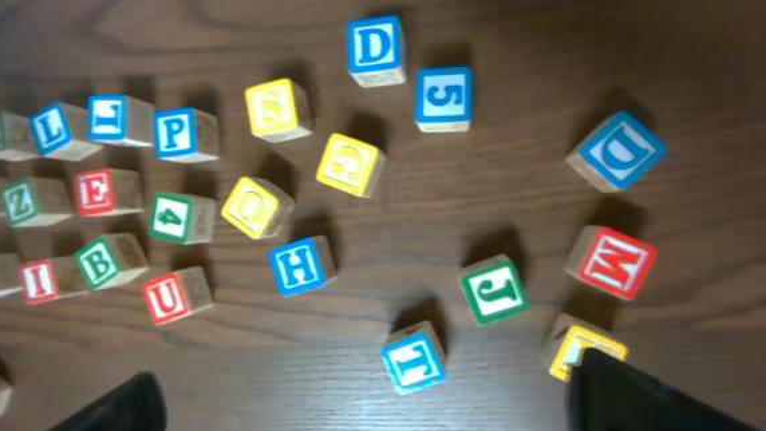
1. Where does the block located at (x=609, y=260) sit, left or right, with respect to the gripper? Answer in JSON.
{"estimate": "right"}
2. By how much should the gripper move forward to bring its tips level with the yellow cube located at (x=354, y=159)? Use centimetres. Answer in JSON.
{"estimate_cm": 17.9}
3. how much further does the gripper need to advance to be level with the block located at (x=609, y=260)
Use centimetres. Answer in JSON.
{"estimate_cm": 13.0}
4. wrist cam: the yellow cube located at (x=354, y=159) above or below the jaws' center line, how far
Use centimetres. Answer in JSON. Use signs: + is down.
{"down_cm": -0.7}
